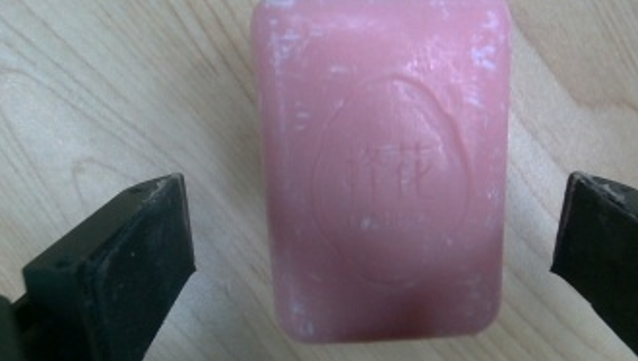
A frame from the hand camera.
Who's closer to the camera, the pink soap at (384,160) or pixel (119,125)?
The pink soap at (384,160) is closer to the camera.
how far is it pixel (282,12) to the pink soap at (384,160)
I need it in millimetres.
Roughly 33 millimetres in a straight line.
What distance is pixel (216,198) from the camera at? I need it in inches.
Looks like 4.5 inches.
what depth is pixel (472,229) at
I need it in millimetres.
Looks like 82 millimetres.
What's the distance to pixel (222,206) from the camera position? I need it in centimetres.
Approximately 11.5 centimetres.
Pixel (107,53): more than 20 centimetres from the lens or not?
no
